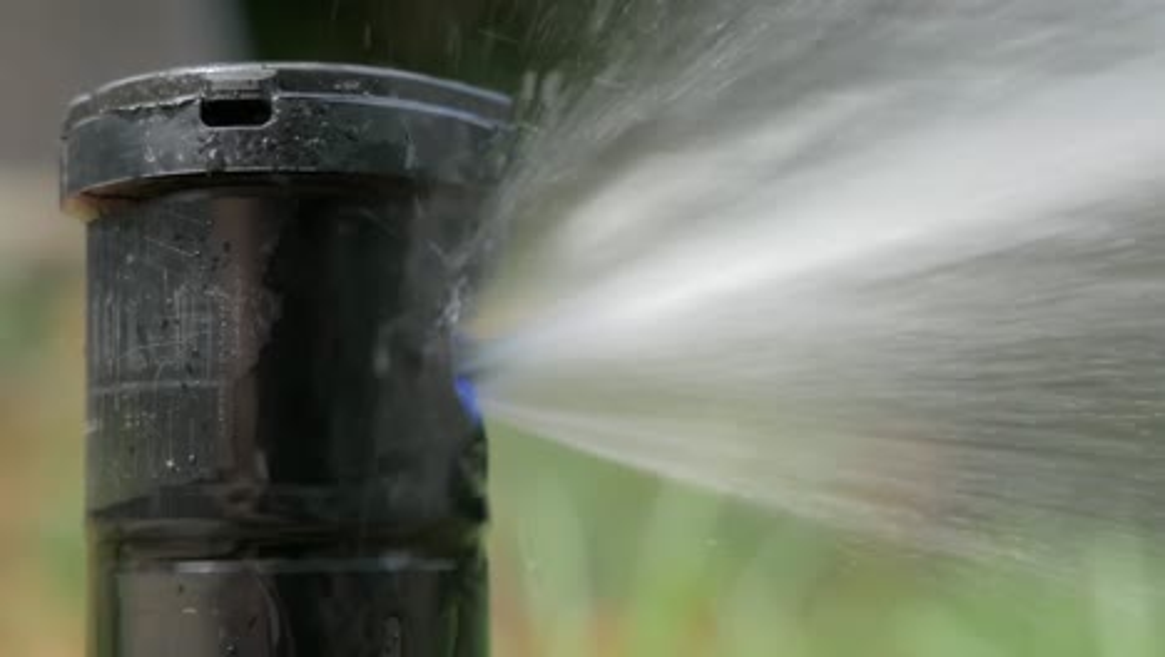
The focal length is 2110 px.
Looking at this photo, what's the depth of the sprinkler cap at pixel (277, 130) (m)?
0.198 m
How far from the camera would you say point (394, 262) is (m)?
0.204 m
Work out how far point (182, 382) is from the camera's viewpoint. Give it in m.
0.200 m
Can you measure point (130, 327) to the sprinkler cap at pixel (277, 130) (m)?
0.024 m
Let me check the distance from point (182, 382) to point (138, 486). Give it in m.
0.011 m
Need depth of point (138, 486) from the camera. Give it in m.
0.201 m
